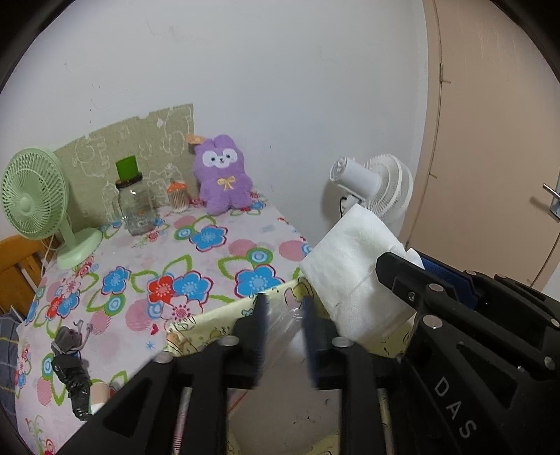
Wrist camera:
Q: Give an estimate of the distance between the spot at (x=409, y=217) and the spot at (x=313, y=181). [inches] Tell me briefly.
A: approx 27.4 in
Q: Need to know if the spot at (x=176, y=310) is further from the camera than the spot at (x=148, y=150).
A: No.
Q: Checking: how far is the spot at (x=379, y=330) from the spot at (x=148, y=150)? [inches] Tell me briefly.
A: Around 24.9 in.
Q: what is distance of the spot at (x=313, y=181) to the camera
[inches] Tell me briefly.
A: 30.1 in, roughly.
